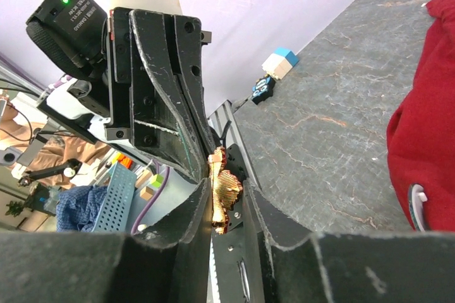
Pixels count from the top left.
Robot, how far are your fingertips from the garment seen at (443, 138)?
9.2 inches.
